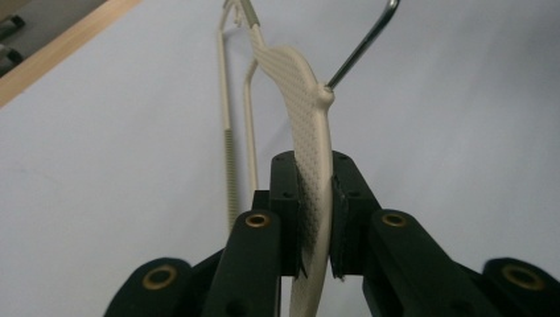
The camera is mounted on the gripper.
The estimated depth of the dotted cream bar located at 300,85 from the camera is 9.6 centimeters.
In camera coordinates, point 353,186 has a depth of 8.1 centimeters.
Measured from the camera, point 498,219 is 16.5 centimeters away.
